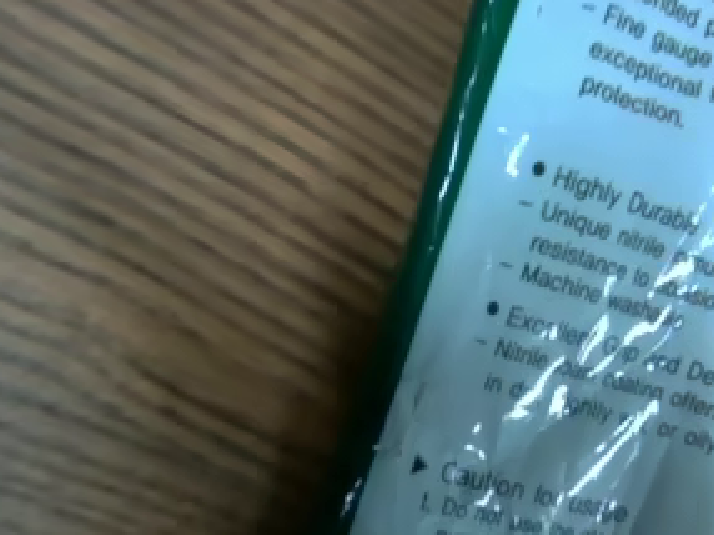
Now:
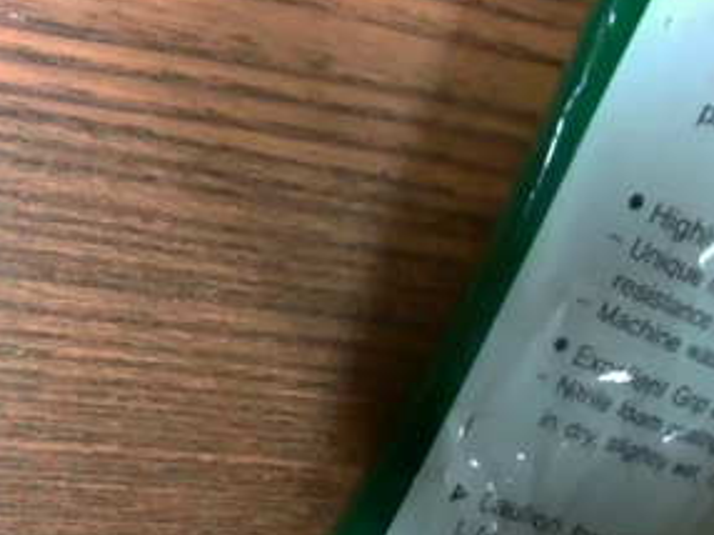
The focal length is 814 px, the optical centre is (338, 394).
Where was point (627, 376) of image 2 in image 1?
moved
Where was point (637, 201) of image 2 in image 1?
moved
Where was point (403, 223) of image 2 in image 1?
moved
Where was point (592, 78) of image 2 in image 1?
moved
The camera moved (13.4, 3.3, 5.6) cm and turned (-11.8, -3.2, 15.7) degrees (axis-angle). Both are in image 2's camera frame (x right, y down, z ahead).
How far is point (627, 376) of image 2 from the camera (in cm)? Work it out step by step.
In image 1: it moved, so can't triangulate
Depth ≈ 8.8 cm
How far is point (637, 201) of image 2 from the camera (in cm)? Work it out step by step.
In image 1: it moved, so can't triangulate
Depth ≈ 8.4 cm
